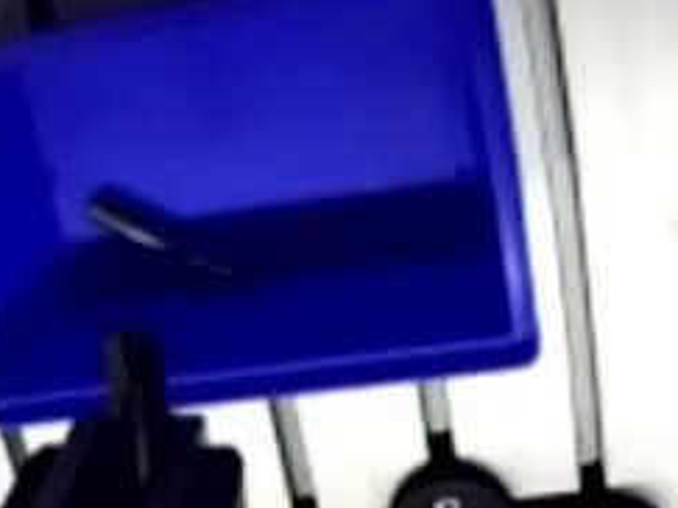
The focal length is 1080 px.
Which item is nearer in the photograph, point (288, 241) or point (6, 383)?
point (6, 383)

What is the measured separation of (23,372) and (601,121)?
18.5cm

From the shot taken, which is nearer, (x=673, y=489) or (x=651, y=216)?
(x=651, y=216)

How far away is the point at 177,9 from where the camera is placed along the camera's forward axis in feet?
0.80

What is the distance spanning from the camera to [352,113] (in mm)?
318

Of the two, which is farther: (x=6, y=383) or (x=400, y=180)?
(x=400, y=180)

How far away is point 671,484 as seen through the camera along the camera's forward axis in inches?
13.74

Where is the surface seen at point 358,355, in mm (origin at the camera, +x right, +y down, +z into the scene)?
(5, 26, 269)

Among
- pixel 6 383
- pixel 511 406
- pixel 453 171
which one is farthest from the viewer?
pixel 511 406

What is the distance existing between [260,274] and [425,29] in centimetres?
8.7

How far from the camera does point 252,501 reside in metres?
0.36

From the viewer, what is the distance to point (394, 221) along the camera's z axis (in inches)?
12.75

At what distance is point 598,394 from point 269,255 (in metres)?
0.12

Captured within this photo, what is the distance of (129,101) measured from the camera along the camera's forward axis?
0.32m

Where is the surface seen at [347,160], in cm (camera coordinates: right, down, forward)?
(0.3, -2.8, 32.3)

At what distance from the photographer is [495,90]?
0.24m

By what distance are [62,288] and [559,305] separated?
0.16 metres

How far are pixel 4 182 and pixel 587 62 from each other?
0.18 meters

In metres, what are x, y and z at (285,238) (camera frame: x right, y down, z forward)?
(-0.016, -0.005, 0.329)

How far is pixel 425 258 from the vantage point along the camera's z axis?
308mm

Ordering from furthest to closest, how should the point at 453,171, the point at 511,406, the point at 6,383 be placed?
the point at 511,406, the point at 453,171, the point at 6,383

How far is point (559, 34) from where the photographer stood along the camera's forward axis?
1.011ft

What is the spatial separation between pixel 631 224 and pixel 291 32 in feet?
0.39
